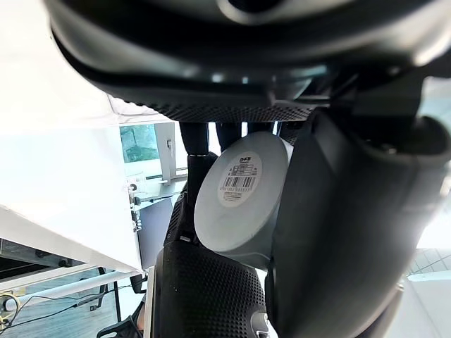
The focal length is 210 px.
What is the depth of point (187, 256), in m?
0.143
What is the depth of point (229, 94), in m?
0.052
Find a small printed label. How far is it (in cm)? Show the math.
Location: (240, 179)
Endpoints: (226, 206), (253, 152)
Size in pixels = √((253 − 226)² + (206 − 152)²) = 60 px
Real size ≈ 2.8 cm
Distance from the camera = focal length × real size ÷ size in pixels = 210 × 2.8 ÷ 60 = 9.8 cm
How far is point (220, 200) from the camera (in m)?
0.098
